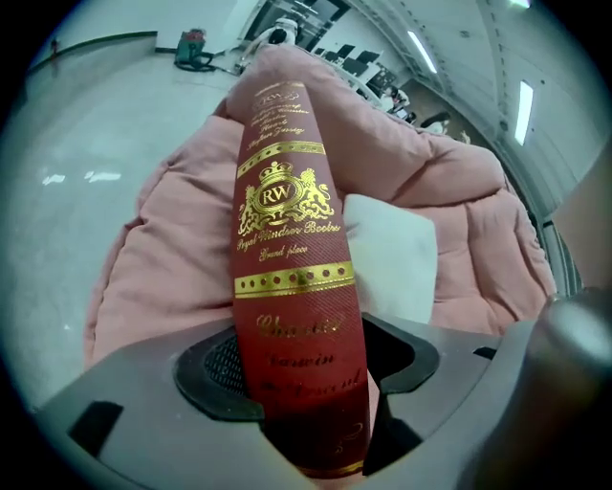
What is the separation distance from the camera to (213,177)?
157mm

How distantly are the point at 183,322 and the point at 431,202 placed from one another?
479 mm

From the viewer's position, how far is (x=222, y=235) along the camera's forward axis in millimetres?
143

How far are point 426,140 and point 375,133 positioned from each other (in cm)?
16.4

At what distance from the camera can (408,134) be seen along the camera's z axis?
0.22 metres

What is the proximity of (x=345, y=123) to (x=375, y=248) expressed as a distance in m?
0.20

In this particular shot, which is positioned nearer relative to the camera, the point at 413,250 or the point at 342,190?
the point at 413,250

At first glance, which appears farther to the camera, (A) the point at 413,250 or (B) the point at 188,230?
(A) the point at 413,250

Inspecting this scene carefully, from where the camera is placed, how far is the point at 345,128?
0.19 meters

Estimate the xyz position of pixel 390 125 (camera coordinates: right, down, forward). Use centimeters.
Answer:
(15.5, -22.7, 20.7)

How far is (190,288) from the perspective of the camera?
0.11m

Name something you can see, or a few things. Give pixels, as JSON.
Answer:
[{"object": "book", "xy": [287, 239]}]

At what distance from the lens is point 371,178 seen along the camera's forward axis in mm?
265

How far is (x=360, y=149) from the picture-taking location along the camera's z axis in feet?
0.72

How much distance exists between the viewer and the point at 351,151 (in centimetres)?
22.2

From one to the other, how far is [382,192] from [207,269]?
34.6 centimetres

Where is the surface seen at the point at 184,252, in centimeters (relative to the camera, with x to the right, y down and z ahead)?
(-12.2, 0.7, 11.6)

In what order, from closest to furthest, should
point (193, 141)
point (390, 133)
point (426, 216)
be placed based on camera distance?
point (193, 141) < point (390, 133) < point (426, 216)
